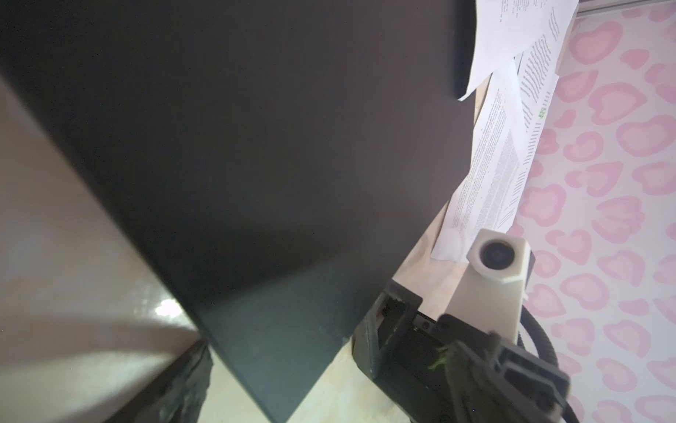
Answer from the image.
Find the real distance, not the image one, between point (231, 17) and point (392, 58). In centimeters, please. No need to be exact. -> About 8 cm apart.
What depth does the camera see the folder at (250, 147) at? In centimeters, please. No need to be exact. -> 8 cm from the camera.
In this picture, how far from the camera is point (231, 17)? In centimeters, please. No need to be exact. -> That's 6 cm.
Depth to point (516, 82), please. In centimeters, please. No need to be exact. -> About 31 cm from the camera.
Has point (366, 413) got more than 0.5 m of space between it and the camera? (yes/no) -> no
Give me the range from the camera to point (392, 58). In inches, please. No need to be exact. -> It's roughly 5 in from the lens.
